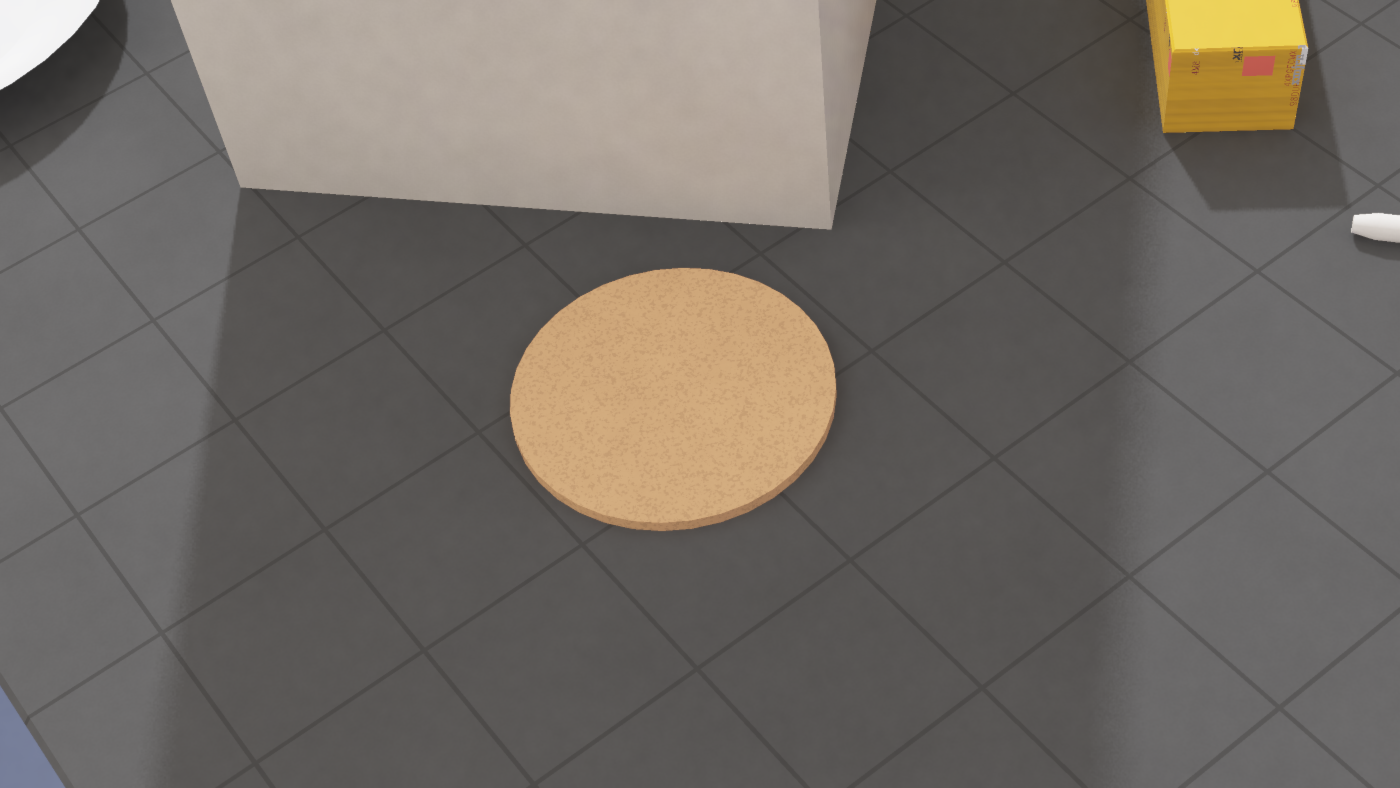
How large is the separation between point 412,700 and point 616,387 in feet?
0.379

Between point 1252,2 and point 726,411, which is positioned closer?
point 726,411

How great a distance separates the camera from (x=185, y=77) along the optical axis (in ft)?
2.375

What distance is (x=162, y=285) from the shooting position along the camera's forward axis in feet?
2.166

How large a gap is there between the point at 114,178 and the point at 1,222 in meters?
0.040

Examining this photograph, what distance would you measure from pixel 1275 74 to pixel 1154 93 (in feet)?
0.151

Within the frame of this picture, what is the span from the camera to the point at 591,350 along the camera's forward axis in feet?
2.038

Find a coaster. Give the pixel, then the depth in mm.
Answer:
[673,399], 606 mm

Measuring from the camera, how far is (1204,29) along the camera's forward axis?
64.0 centimetres

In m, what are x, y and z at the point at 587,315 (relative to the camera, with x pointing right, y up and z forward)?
(-0.035, 0.024, 0.630)

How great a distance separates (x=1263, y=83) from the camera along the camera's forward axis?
64.3cm

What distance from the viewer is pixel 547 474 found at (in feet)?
1.945

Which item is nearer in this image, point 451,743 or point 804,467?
point 451,743

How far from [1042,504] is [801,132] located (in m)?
0.135

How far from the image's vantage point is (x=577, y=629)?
563mm

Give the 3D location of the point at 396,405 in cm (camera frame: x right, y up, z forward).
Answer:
(-9.2, -0.3, 62.0)

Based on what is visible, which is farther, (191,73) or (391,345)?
(191,73)

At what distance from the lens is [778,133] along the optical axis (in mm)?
620
